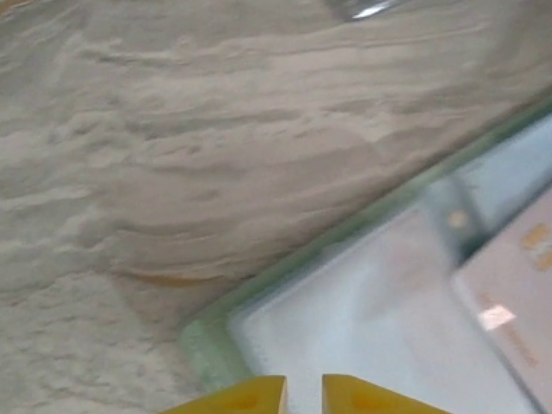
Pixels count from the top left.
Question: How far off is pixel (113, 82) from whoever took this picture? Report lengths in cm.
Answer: I'd estimate 13.6 cm.

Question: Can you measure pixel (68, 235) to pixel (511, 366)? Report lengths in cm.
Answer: Roughly 12.7 cm.

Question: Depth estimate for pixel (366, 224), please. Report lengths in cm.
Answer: Looks like 14.9 cm.

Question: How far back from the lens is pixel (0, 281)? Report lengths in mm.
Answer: The camera is 137 mm from pixel (0, 281).

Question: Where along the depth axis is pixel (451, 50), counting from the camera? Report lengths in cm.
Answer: Roughly 14.7 cm.

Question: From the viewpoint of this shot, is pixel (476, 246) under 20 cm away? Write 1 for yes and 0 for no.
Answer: 1

